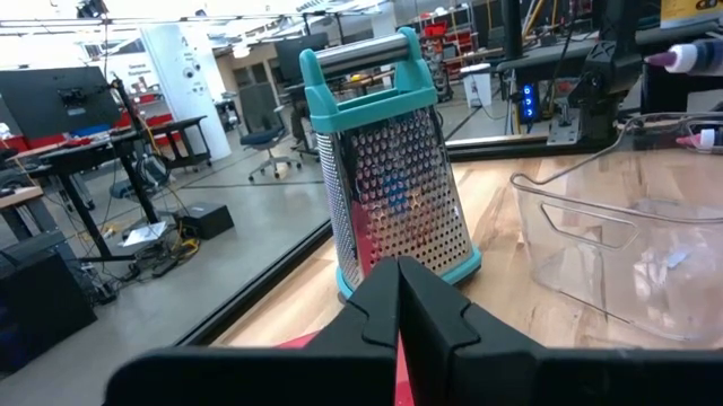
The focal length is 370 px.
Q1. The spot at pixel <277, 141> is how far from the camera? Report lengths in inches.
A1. I'd say 165.8 inches.

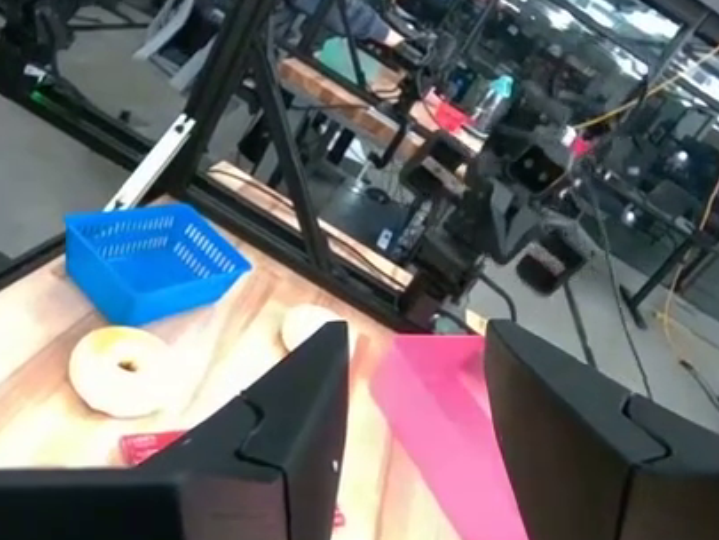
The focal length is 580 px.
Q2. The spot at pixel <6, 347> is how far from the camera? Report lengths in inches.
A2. I'd say 17.8 inches.

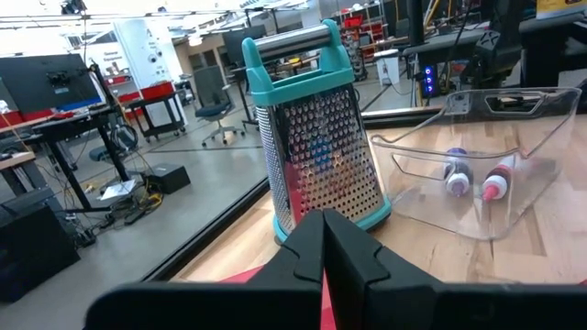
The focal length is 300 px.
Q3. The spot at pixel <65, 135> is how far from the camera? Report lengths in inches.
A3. I'd say 98.2 inches.

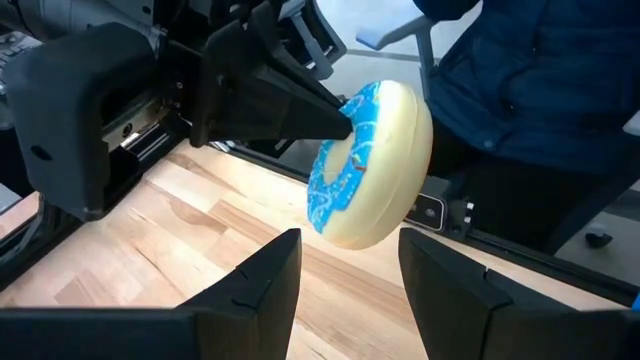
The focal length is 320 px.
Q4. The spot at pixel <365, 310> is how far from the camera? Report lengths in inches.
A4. I'd say 11.3 inches.

